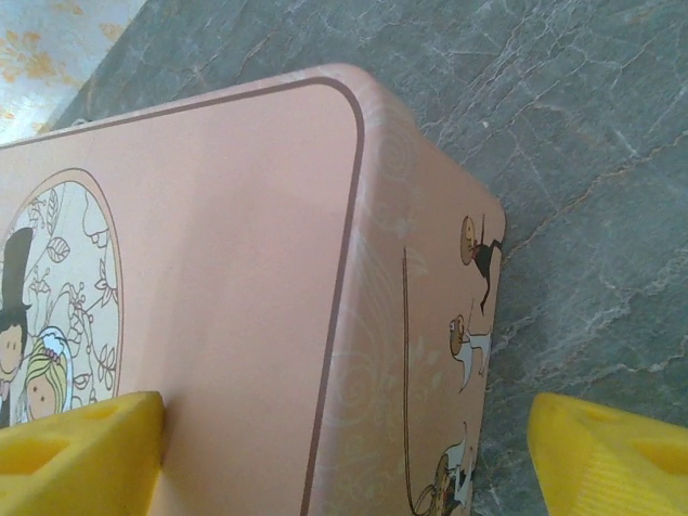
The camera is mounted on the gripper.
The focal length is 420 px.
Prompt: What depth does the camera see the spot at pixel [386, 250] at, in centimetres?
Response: 7.6

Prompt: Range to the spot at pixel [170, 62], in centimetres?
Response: 28.6

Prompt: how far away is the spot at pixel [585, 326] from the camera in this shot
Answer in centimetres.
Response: 12.2

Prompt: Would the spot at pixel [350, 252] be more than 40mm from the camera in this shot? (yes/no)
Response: yes

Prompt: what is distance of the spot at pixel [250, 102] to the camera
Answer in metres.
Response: 0.091

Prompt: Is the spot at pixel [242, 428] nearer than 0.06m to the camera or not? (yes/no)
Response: no

